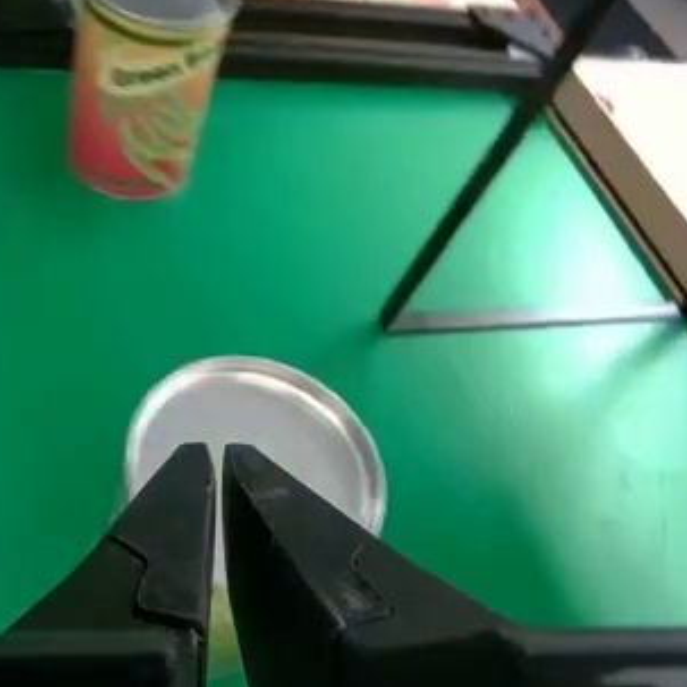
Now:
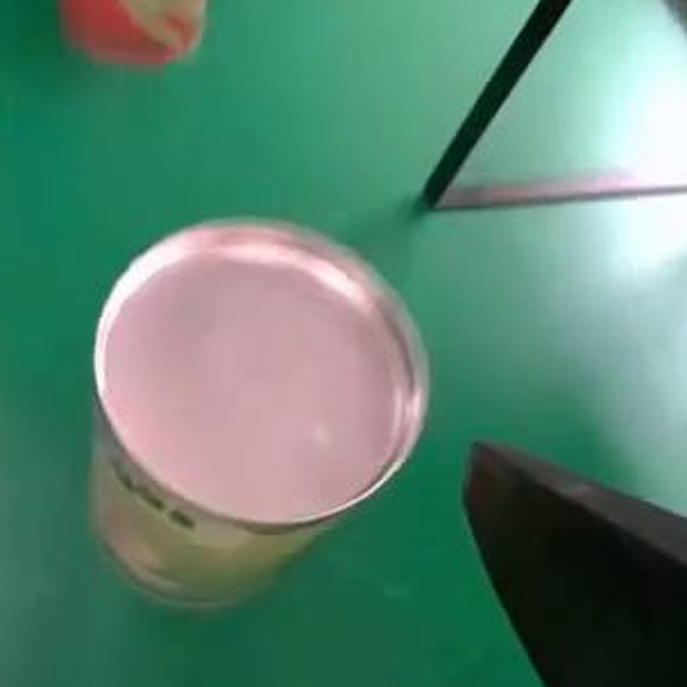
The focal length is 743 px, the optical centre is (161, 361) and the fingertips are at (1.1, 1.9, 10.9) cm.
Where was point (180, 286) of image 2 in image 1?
[196, 401]
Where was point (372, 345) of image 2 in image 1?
[343, 457]
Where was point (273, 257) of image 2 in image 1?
[270, 382]
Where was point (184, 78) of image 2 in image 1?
[174, 211]
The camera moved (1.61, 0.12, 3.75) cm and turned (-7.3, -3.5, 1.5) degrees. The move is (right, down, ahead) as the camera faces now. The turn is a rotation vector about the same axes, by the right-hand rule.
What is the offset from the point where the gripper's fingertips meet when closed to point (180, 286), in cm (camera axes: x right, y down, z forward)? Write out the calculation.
Same point in image 1: (196, 401)
Lens distortion: small
Without the rotation = (196, 401) rotated by (7.3, 3.5, -1.5) degrees = (242, 305)
Disparity in x = 242 − 180 = 62 px
Pixels from centre = 242 − 161 = 81 px
Depth = (focal length × move right − pixels from centre × move ahead) / disparity = (743 × 1.61 − 81 × 3.75) / 62 = (1196.23 − 303.75) / 62 = 892.48 / 62 = 14.4 cm
Right of the camera = (x − centre x) × depth / focal length = (180 − 161) × 14.4 / 743 = 0.4 cm
Down from the camera = (y − centre y) × depth / focal length = (286 − 361) × 14.4 / 743 = -1.5 cm
From the fingertips = (right, down, depth) − fingertips = (0.4, -1.5, 14.4) − (1.1, 1.9, 10.9) = (-0.7, -3.4, 3.5) cm
Between the fingers? no
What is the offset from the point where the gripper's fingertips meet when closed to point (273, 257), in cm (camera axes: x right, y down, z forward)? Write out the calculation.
Same point in image 1: (270, 382)
Lens distortion: small
Without the rotation = (270, 382) rotated by (7.3, 3.5, -1.5) degrees = (317, 283)
Disparity in x = 317 − 273 = 44 px
Pixels from centre = 317 − 161 = 156 px
Depth = (focal length × move right − pixels from centre × move ahead) / disparity = (743 × 1.61 − 156 × 3.75) / 44 = (1196.23 − 585) / 44 = 611.23 / 44 = 13.9 cm
Right of the camera = (x − centre x) × depth / focal length = (273 − 161) × 13.9 / 743 = 2.1 cm
Down from the camera = (y − centre y) × depth / focal length = (257 − 361) × 13.9 / 743 = -1.9 cm
From the fingertips = (right, down, depth) − fingertips = (2.1, -1.9, 13.9) − (1.1, 1.9, 10.9) = (1.0, -3.8, 3.0) cm
Between the fingers? no
